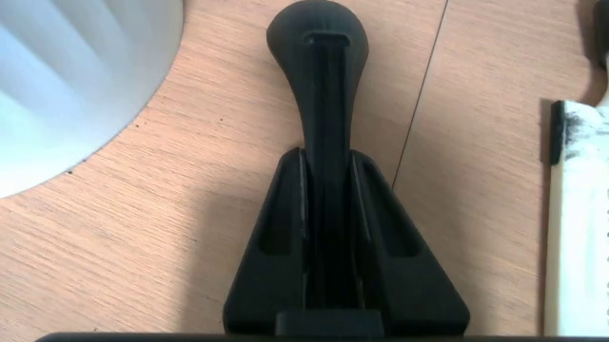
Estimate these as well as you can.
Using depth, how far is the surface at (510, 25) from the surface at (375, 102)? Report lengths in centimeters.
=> 9.0
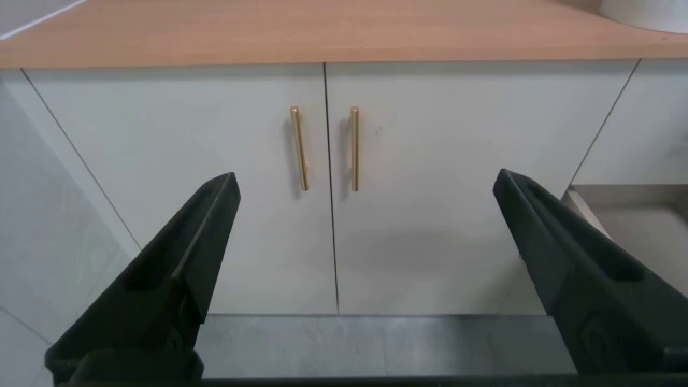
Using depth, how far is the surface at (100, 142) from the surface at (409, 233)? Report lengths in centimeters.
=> 52.6
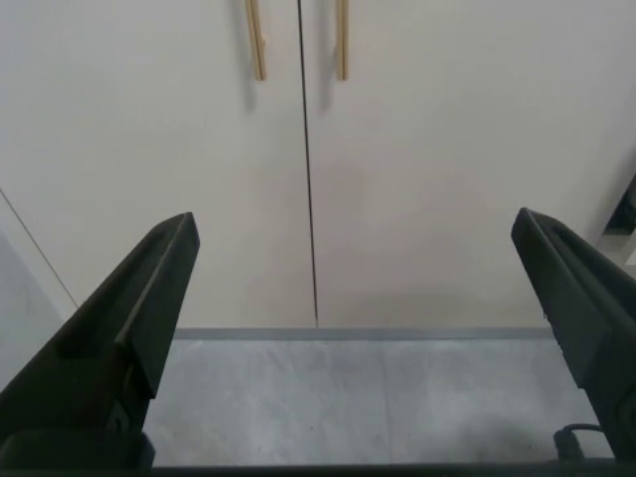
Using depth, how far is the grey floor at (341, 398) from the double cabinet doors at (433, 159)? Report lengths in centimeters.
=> 45.4
